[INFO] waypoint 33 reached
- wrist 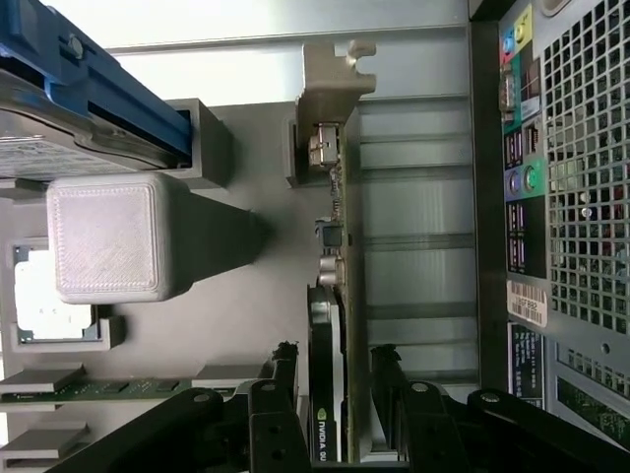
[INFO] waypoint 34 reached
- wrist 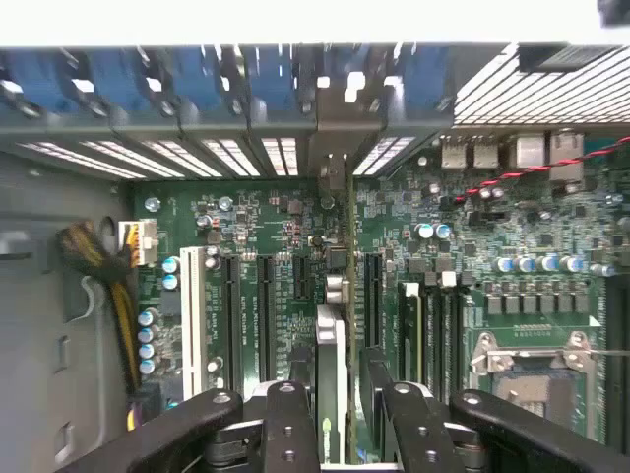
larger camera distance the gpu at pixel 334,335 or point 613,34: The gpu at pixel 334,335
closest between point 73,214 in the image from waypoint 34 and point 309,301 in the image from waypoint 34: Point 73,214 in the image from waypoint 34
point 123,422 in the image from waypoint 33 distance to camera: 22.8 centimetres
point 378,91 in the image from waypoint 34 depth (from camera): 11.4 centimetres
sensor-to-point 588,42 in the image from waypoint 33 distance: 13.7 centimetres
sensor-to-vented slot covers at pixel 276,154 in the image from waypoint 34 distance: 15.5 centimetres
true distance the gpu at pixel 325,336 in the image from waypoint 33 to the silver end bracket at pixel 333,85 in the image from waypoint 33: 9.0 centimetres
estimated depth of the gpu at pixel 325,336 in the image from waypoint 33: 14.7 centimetres
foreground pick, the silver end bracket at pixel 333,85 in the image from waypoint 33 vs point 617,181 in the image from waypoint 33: The silver end bracket at pixel 333,85 in the image from waypoint 33
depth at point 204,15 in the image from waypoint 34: 7.2 centimetres
